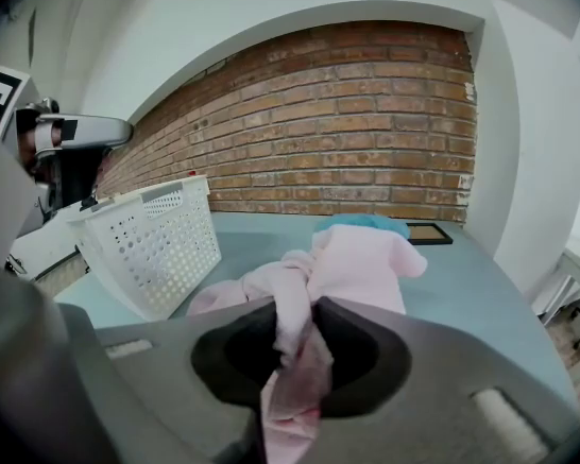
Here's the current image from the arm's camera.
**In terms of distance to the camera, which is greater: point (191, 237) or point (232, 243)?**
point (232, 243)

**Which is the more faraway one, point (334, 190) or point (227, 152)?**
point (227, 152)

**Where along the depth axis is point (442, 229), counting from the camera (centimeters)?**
35.8 centimeters

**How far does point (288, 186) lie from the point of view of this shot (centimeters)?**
60.6 centimeters

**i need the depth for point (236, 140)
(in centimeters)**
59.6 centimeters

